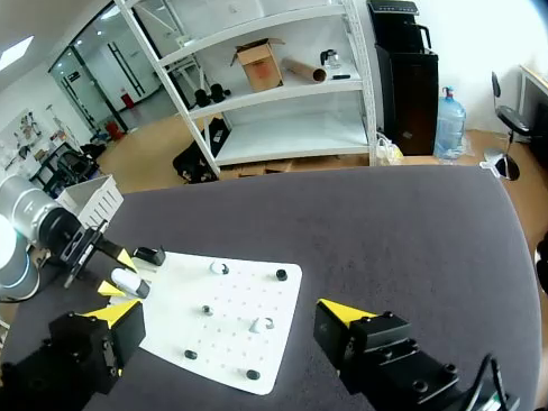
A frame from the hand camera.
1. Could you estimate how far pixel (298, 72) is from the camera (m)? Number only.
1.29
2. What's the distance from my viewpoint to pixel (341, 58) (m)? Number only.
1.38
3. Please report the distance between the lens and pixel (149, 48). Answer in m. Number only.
1.05
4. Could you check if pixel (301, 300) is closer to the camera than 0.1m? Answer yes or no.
no
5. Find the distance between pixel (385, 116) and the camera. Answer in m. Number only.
1.49
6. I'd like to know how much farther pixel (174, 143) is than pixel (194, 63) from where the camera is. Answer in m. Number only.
1.06
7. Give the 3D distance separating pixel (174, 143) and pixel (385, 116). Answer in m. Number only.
2.27
